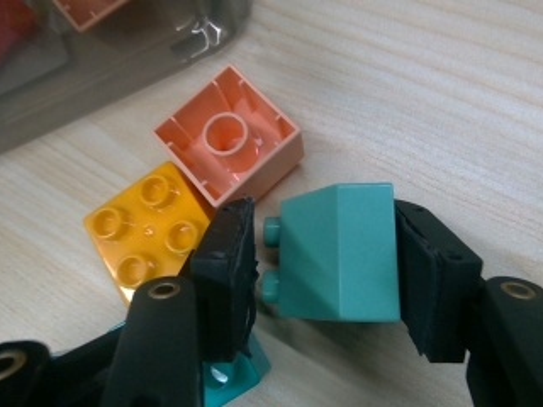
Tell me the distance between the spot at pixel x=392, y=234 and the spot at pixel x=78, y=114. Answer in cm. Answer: Around 12.3 cm
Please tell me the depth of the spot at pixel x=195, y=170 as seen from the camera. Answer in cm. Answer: Around 10.8 cm
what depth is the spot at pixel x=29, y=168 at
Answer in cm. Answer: Around 14.1 cm
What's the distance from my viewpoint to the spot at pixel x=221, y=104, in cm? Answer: Around 11.3 cm
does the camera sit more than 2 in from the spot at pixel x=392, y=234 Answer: Yes
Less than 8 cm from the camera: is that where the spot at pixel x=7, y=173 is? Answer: No
